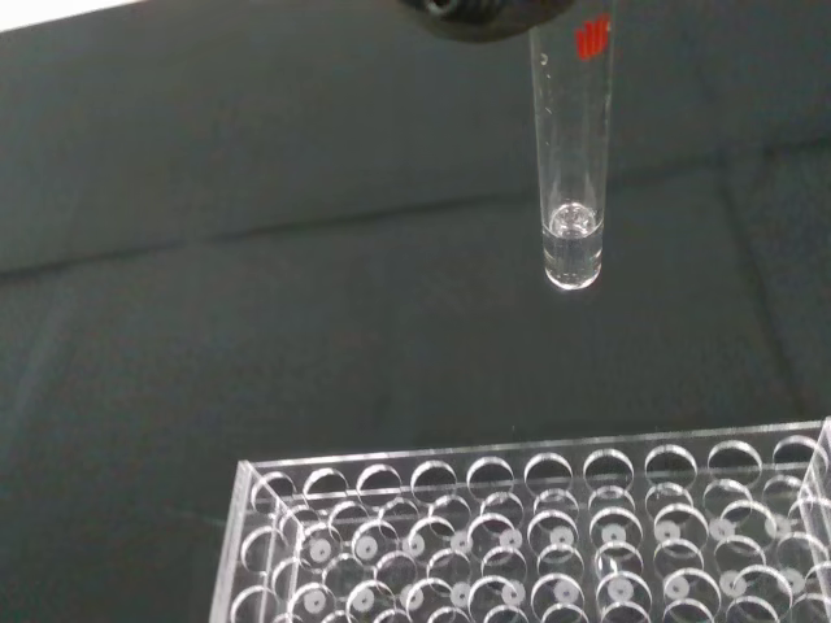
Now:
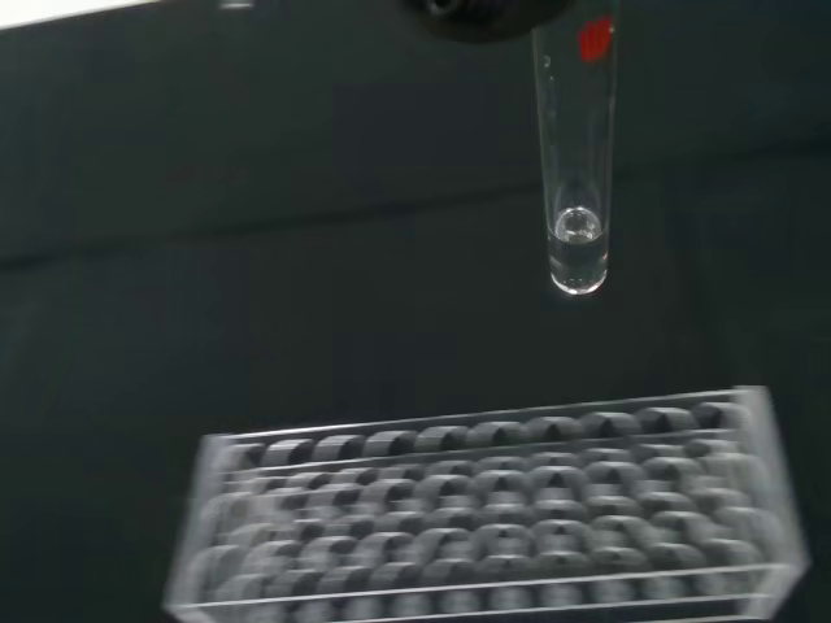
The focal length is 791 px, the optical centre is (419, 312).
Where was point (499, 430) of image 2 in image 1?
[550, 462]
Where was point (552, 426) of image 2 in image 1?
[610, 459]
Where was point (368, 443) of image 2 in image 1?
[407, 473]
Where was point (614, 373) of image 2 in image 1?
[682, 401]
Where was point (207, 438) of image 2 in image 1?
[240, 463]
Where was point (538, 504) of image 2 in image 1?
[595, 547]
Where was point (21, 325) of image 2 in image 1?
[63, 339]
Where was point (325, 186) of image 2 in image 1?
[372, 195]
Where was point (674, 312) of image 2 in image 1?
[750, 334]
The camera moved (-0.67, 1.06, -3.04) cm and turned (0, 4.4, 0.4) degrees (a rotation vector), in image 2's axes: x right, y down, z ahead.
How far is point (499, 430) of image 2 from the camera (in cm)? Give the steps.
Match in image 1: (550, 462)
Lens distortion: small
Corrected for the turn = (550, 462) rotated by (0, -4.4, -0.4) degrees = (489, 460)
Parallax in y = 460 - 430 = 30 px
Pixels from centre = 460 - 312 = 148 px
Depth = (focal length * move down - pixels from centre * move ahead) / parallax = (791 * 1.06 - 148 * (-3.04)) / 30 = (838.46 - (-449.92)) / 30 = 1288.38 / 30 = 42.9 cm
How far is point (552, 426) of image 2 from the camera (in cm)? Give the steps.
Match in image 1: (610, 459)
Lens distortion: small
Corrected for the turn = (610, 459) rotated by (0, -4.4, -0.4) degrees = (548, 456)
Parallax in y = 456 - 426 = 30 px
Pixels from centre = 456 - 312 = 144 px
Depth = (focal length * move down - pixels from centre * move ahead) / parallax = (791 * 1.06 - 144 * (-3.04)) / 30 = (838.46 - (-437.76)) / 30 = 1276.22 / 30 = 42.5 cm
